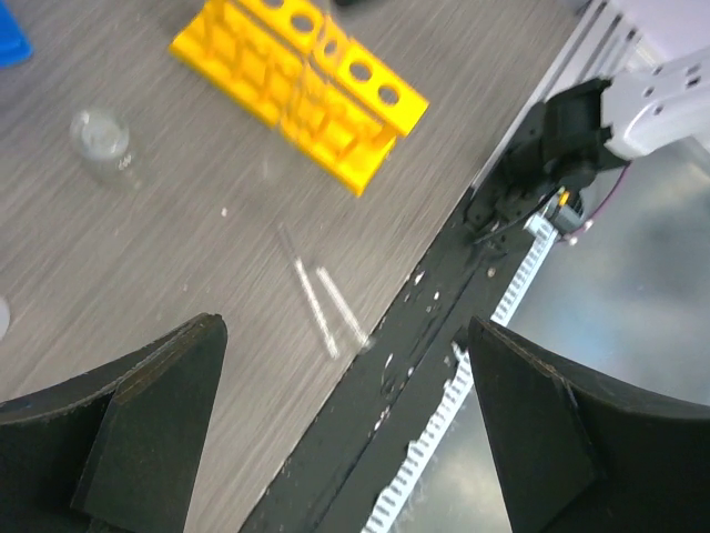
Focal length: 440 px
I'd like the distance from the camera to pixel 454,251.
Looks like 49.3 centimeters.
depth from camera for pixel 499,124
Looks like 53.2 centimeters.
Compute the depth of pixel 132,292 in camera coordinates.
38.9 centimeters from the camera.
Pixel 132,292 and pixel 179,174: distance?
Roughly 11.8 centimeters.
